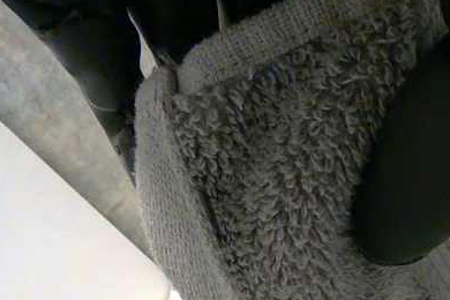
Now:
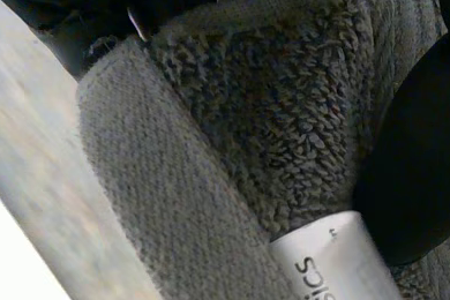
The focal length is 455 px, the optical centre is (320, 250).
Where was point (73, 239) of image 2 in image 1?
[1, 71]
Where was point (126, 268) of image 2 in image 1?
[70, 98]
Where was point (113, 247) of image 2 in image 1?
[49, 76]
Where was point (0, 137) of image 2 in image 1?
out of view
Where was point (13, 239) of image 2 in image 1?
out of view
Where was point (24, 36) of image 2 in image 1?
out of view
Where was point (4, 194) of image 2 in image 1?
out of view
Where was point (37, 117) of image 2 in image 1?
out of view
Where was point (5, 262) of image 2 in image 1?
out of view
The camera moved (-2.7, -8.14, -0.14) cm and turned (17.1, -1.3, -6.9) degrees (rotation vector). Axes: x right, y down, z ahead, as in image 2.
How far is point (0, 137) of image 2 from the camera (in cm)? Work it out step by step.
Same point in image 1: out of view, so can't triangulate
Depth by eye ≈ 61.5 cm
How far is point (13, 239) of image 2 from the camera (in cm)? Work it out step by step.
Same point in image 1: out of view, so can't triangulate
Depth by eye ≈ 59.6 cm
